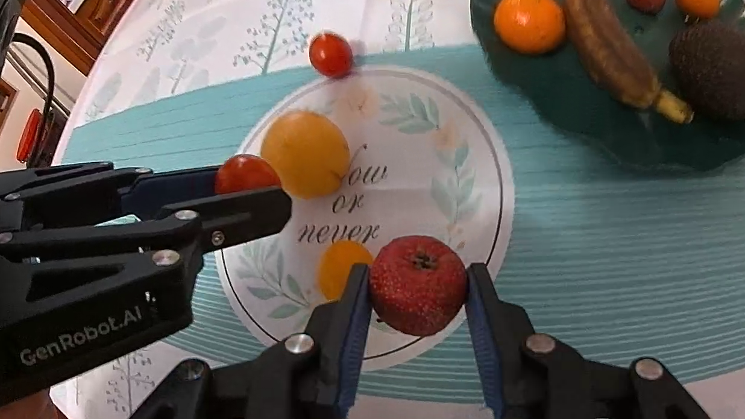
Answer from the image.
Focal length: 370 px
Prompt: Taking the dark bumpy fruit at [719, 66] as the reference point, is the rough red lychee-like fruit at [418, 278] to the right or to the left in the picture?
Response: left

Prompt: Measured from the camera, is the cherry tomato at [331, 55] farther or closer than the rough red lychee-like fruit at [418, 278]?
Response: farther

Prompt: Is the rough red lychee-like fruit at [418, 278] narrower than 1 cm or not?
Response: No.

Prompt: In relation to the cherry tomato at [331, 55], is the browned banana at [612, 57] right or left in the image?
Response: right

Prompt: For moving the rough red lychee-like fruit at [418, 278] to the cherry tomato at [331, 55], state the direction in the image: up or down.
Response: up

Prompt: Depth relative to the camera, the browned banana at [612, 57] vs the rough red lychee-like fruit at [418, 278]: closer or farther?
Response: farther

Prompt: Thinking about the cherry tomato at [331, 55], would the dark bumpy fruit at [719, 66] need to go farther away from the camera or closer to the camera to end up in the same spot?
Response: farther

